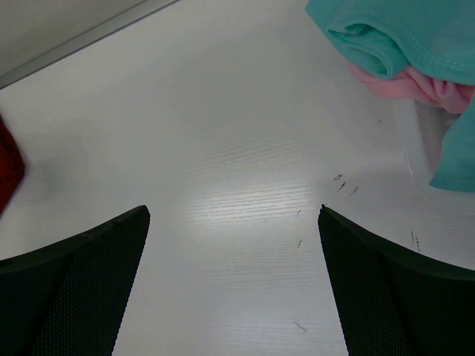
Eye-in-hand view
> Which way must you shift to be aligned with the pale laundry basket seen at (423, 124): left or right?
Right
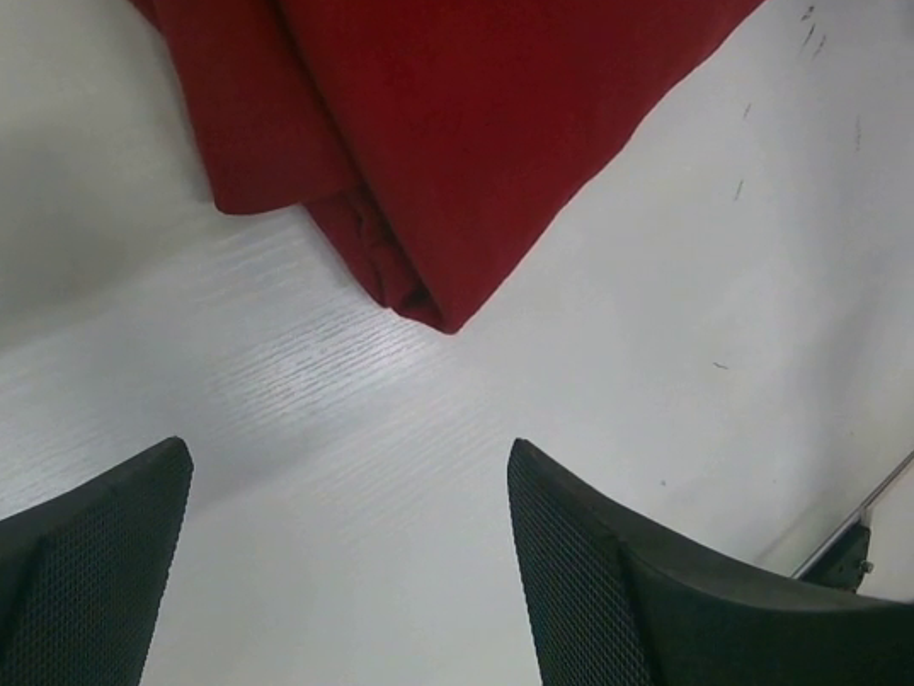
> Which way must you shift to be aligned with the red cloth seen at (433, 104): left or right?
Right
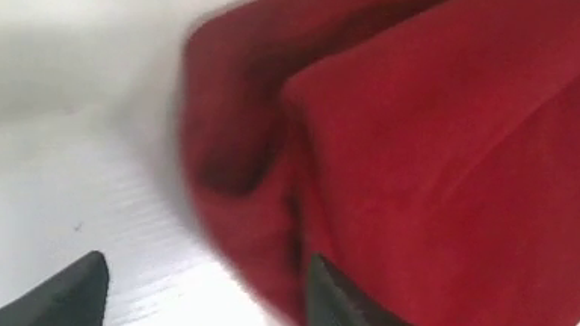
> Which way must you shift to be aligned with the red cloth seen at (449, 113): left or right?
Right
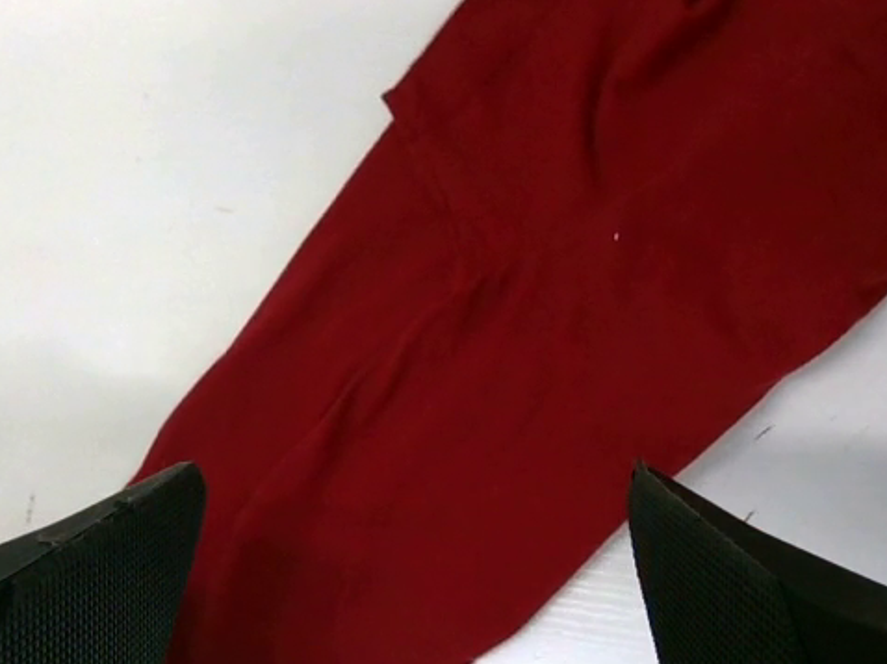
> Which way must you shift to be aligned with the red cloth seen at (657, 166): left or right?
Right
